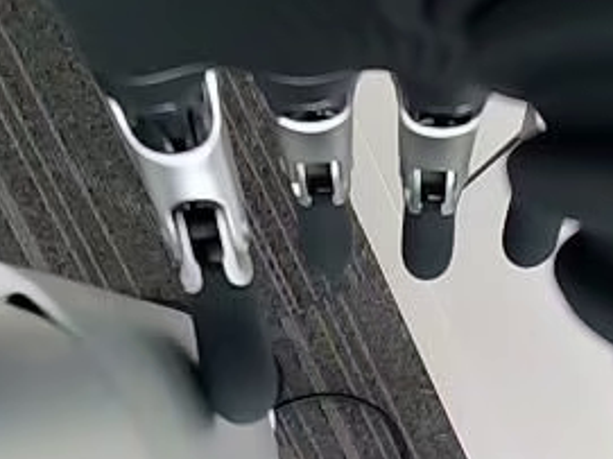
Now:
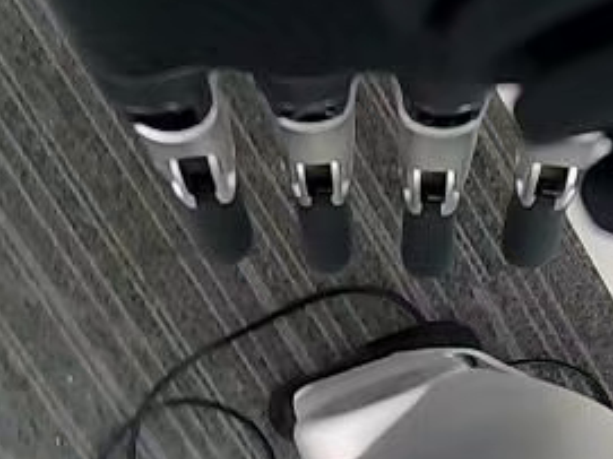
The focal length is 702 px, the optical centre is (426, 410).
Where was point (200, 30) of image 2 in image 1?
on the gripper
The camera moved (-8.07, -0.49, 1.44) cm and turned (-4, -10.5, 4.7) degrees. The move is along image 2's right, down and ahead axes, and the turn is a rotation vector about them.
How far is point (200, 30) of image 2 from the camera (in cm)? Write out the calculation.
In image 1: it moves with the camera, so can't triangulate
Depth ≈ 7.9 cm
